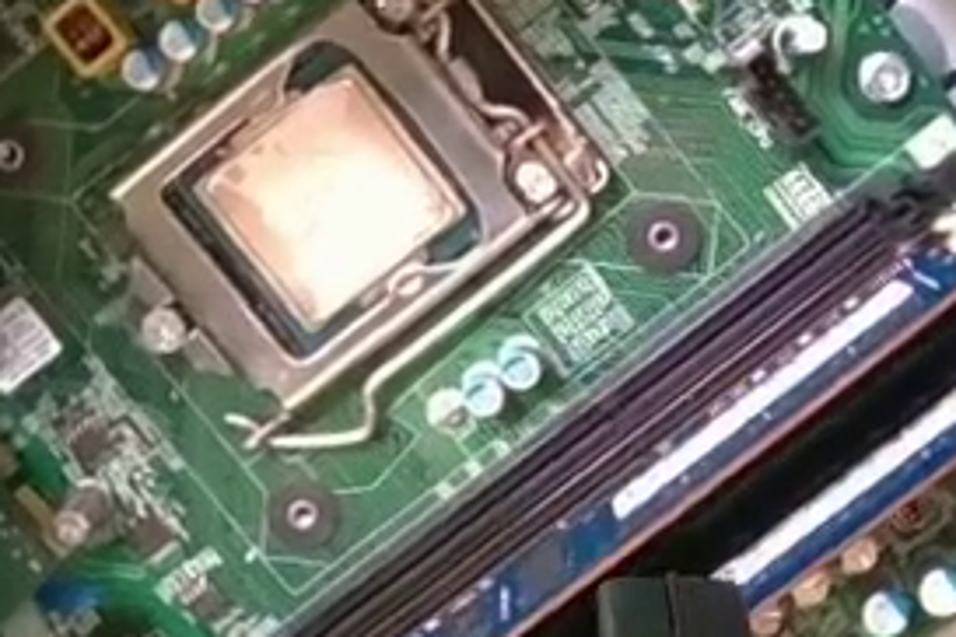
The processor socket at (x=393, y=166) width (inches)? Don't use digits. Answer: Three inches.
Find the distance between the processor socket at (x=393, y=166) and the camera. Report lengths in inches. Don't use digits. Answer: Nine inches.
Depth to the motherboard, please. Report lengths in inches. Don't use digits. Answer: Nine inches.
